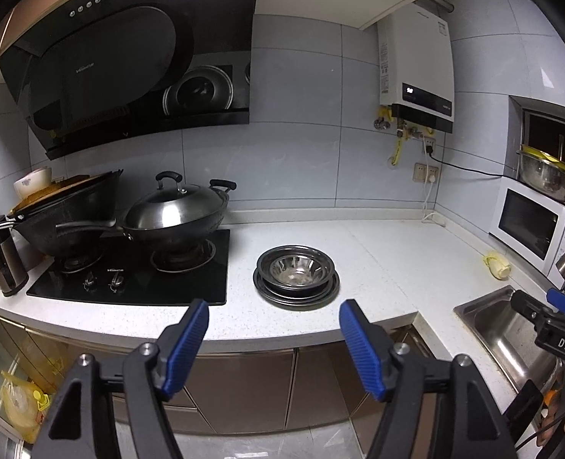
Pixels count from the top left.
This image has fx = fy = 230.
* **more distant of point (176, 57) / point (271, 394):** point (271, 394)
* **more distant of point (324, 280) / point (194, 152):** point (194, 152)
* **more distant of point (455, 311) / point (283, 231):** point (283, 231)
